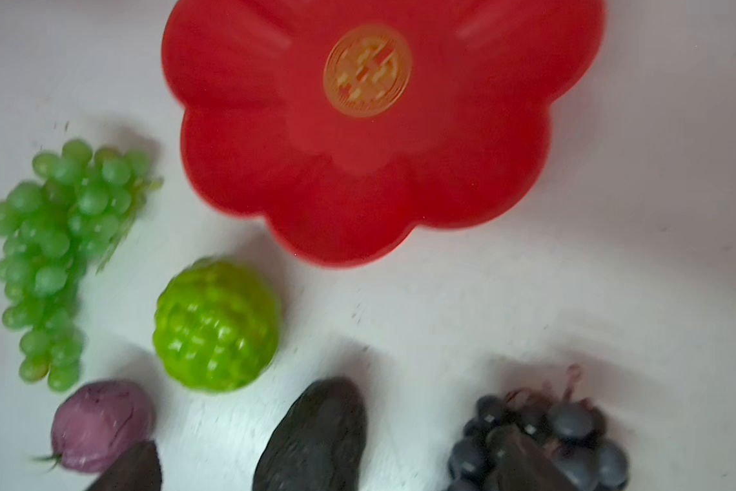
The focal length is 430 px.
From the camera's own point of view, is the bumpy green ball toward its right or left?
1. right 2. left
Answer:
2
Setting something down next to the small purple fruit at pixel (101,426) but not between the small purple fruit at pixel (101,426) and the bumpy green ball, which side of the small purple fruit at pixel (101,426) should it go, right or left?
1. left 2. right
Answer:
1
Which side of the frame, right or left, would you cut away to lose the small purple fruit at pixel (101,426) while keeping the blackish avocado?
1. right 2. left
Answer:
2
In a top-to-bottom list of what's in the photo, would the bumpy green ball be placed ahead of the small purple fruit at pixel (101,426)?
1. no 2. yes
Answer:
2
If a waterline drawn on the image rose steadily from its bottom edge, which of the bumpy green ball or the blackish avocado would it reach first?
1. the bumpy green ball 2. the blackish avocado
Answer:
2
